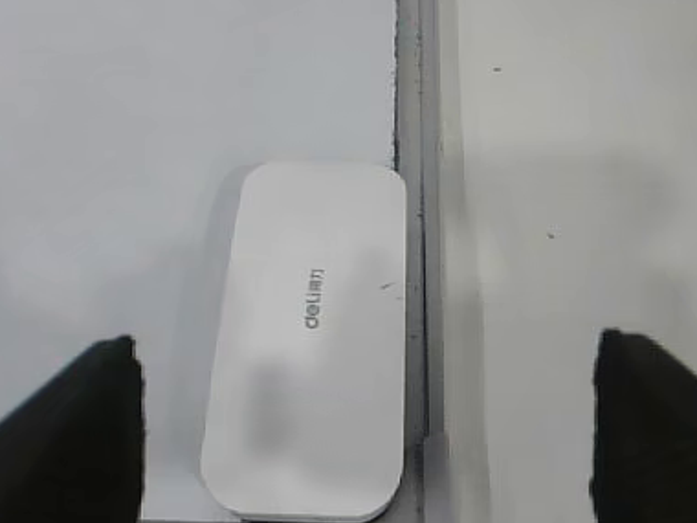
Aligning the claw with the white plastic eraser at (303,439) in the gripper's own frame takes 0.017 m to the left and 0.102 m down.
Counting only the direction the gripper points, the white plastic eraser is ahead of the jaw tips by 0.117 m.
